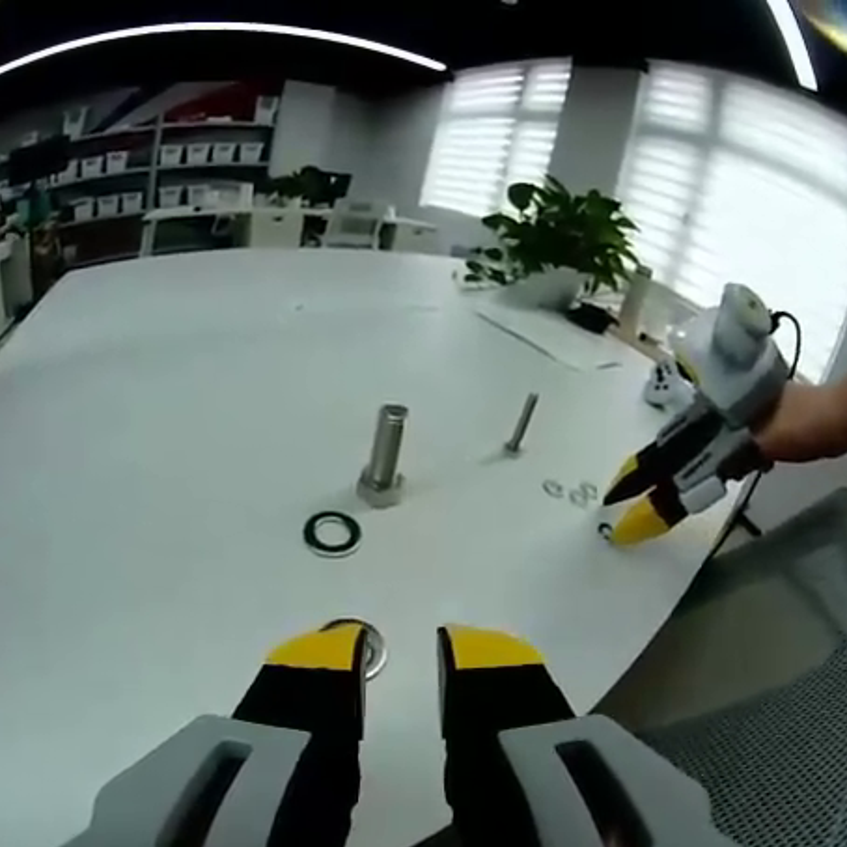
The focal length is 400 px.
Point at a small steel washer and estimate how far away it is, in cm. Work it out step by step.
Position in the image: (333, 551)
Edge pixels: (303, 534), (361, 534)
Size in the image = 361 − 303 = 58 px
Real size ≈ 3.6 cm
Depth = focal length × real size ÷ size in the image = 400 × 3.6 ÷ 58 = 24.8 cm
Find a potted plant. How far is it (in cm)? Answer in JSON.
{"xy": [562, 250], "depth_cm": 84.2}
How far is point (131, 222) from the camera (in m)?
3.877
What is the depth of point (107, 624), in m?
0.156
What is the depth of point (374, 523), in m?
0.256
